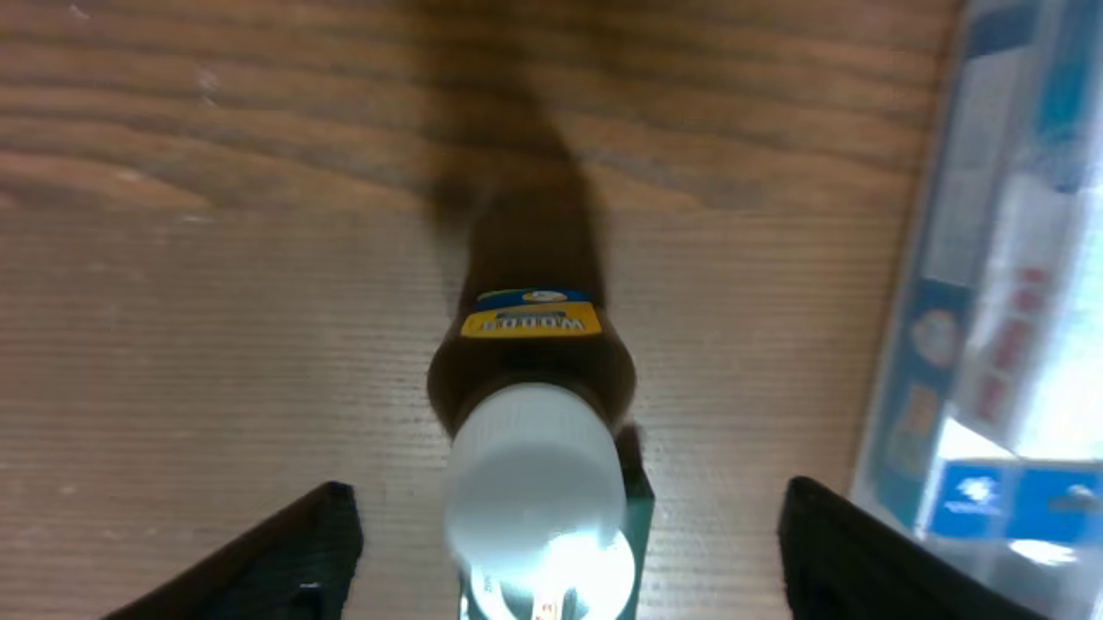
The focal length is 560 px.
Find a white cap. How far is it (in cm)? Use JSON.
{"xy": [535, 464], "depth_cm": 8.6}
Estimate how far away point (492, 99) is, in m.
0.176
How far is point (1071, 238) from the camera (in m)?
0.138
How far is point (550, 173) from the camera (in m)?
0.182
